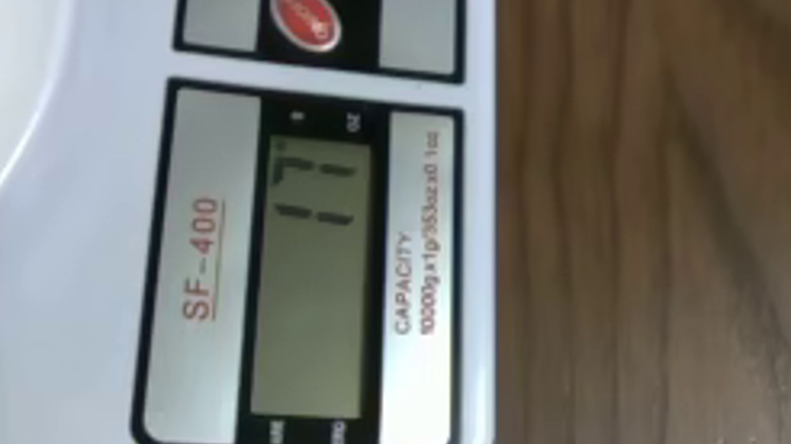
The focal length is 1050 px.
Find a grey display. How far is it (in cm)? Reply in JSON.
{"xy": [316, 168], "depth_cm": 19.4}
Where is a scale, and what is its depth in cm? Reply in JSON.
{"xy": [139, 291], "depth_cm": 17.9}
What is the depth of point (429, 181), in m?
0.198
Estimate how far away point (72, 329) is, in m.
0.175
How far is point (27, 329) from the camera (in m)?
0.174
